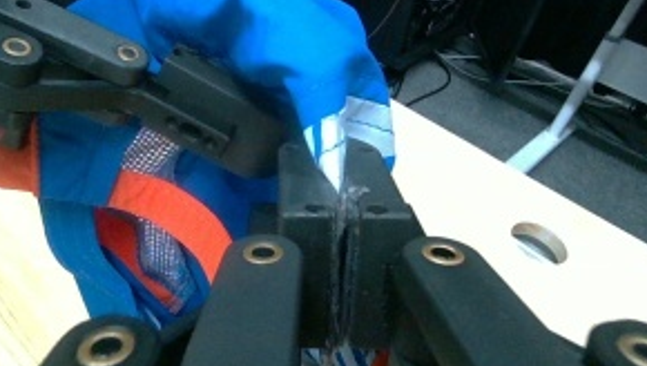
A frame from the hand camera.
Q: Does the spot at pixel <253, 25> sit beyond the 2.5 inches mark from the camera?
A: Yes.
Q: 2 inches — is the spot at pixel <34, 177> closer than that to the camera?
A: No.
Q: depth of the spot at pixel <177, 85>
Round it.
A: I'd estimate 4 inches.
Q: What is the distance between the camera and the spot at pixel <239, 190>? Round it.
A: Looks like 5 inches.
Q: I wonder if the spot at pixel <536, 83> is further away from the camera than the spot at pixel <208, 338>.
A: Yes.
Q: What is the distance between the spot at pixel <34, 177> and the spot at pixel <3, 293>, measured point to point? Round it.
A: I'd say 10 inches.
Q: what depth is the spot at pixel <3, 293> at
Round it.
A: About 13 inches.
